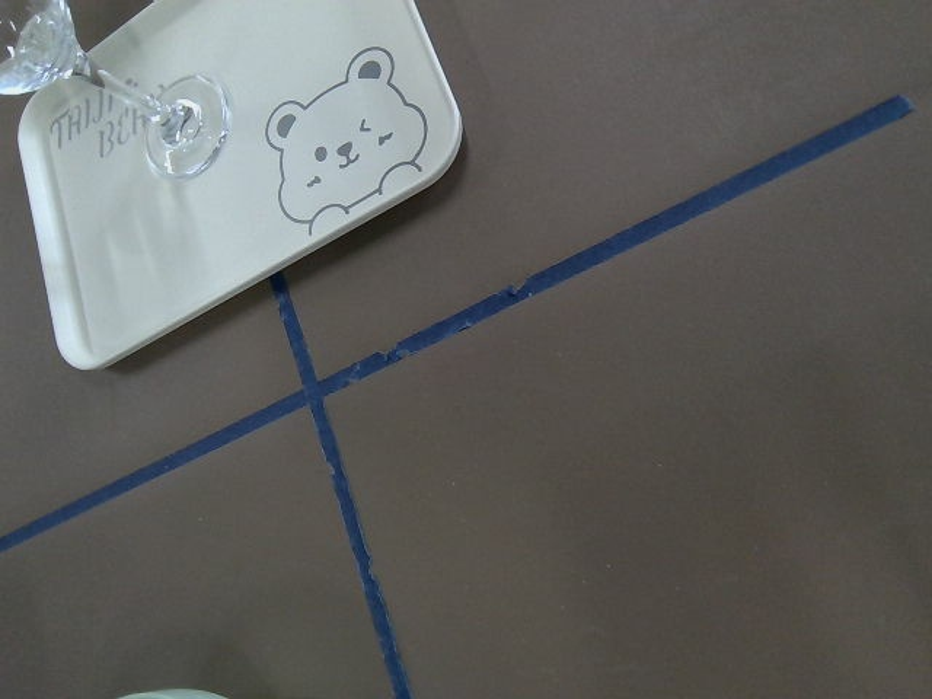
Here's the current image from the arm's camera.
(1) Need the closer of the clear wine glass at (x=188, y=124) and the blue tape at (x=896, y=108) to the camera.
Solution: The blue tape is the nearer one.
